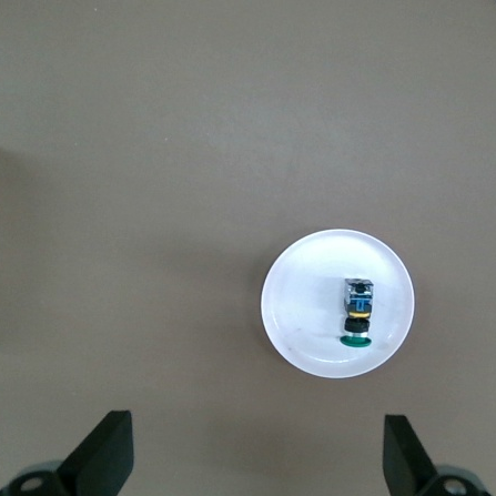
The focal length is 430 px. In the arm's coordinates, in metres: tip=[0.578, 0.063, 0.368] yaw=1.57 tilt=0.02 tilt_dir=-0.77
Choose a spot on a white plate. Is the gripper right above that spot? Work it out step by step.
White plate: pixel (303, 289)
Spot straight below the gripper: (283, 277)
Gap right in the picture ≈ 0.025 m
Gap up in the picture ≈ -0.015 m
Picture right, in the arm's axes = (cos(yaw), sin(yaw)) = (cos(1.57), sin(1.57)) = (0.001, 1.000)
Picture up, in the arm's axes = (-sin(yaw), cos(yaw)) = (-1.000, 0.001)
Move = gap right × picture right + gap up × picture up = 0.025 × (0.001, 1.000) + (-0.015) × (-1.000, 0.001) = (0.015, 0.025) m
New position = tip + move = (0.578, 0.063) + (0.015, 0.025) = (0.593, 0.088) m
Length of the move = √(0.015² + 0.025²) = 0.029 m
Lined up (within 0.02 m)? 0.029 ≥ 0.02, so no
